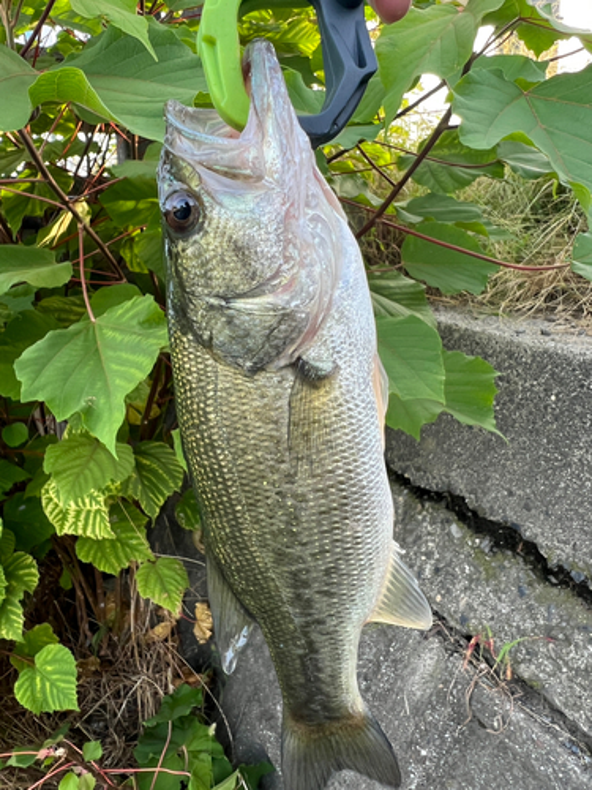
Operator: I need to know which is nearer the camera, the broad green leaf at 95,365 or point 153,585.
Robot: The broad green leaf at 95,365
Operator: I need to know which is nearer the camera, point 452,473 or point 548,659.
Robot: Point 548,659
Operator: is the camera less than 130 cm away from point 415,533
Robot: Yes
